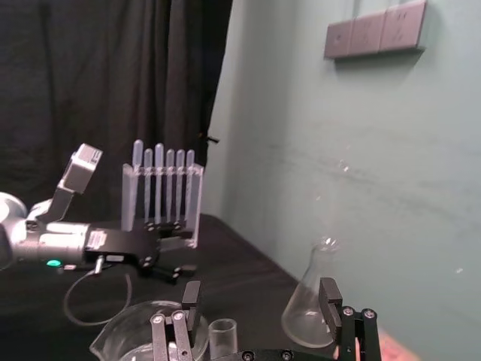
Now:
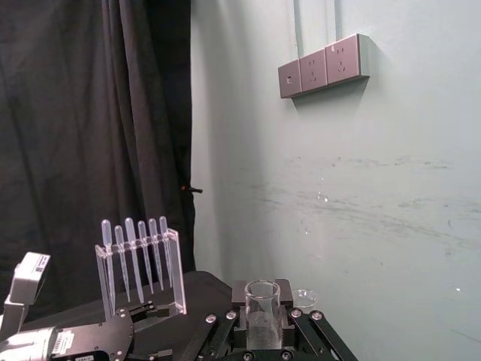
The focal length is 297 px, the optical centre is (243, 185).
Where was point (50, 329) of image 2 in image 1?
[86, 225]
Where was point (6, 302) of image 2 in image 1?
[59, 186]
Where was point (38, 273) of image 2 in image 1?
[93, 164]
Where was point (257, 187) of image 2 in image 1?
[276, 147]
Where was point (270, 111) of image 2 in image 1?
[308, 71]
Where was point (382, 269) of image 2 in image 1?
[387, 242]
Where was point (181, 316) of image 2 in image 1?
[190, 249]
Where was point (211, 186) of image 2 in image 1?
[227, 140]
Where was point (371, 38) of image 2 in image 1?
[437, 9]
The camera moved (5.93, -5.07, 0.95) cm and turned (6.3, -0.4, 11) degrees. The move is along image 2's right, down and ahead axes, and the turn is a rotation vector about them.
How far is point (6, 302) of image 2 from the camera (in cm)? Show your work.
Same point in image 1: (59, 186)
Lens distortion: small
Corrected for the turn = (59, 186) rotated by (-6.3, 0.4, -11) degrees = (66, 254)
Disparity in x = 66 − 6 = 60 px
Pixels from centre = 66 − 243 = -177 px
Depth = (focal length × move right − pixels from centre × move ahead) / disparity = (297 × 5.93 − (-177) × 0.95) / 60 = (1761.21 − (-168.15)) / 60 = 1929.36 / 60 = 32.2 cm
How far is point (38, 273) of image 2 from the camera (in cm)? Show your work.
Same point in image 1: (93, 164)
Lens distortion: small
Corrected for the turn = (93, 164) rotated by (-6.3, 0.4, -11) degrees = (97, 225)
Disparity in x = 97 − 38 = 59 px
Pixels from centre = 97 − 243 = -146 px
Depth = (focal length × move right − pixels from centre × move ahead) / disparity = (297 × 5.93 − (-146) × 0.95) / 59 = (1761.21 − (-138.7)) / 59 = 1899.91 / 59 = 32.2 cm
